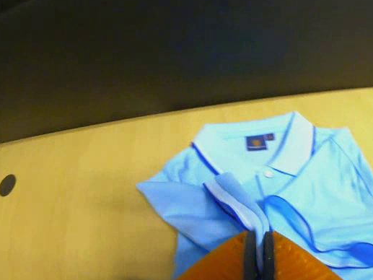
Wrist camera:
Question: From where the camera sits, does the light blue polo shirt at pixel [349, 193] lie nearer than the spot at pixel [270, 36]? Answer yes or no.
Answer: yes

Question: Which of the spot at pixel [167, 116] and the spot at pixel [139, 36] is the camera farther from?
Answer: the spot at pixel [167, 116]

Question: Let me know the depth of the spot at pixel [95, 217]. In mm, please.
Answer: 254 mm

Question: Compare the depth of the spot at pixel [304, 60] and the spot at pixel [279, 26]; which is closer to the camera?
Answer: the spot at pixel [279, 26]

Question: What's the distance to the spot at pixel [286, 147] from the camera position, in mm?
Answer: 272 mm

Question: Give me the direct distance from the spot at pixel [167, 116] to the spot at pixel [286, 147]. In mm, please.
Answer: 197 mm

